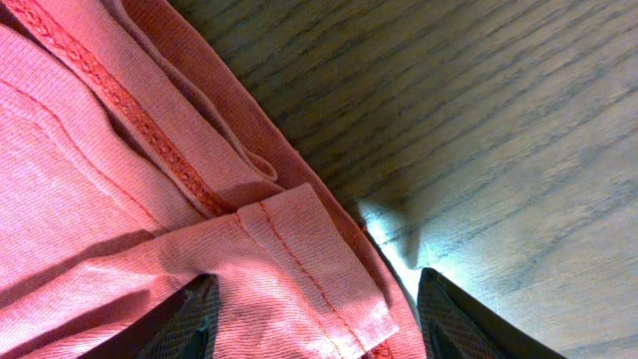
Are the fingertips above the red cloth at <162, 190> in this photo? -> No.
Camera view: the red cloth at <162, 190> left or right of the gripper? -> Left.
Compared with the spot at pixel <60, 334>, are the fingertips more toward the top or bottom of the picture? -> Top.
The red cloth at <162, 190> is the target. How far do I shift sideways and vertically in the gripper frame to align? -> Left: 0.041m, up: 0.032m.
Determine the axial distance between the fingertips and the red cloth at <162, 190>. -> Roughly 0.006m.
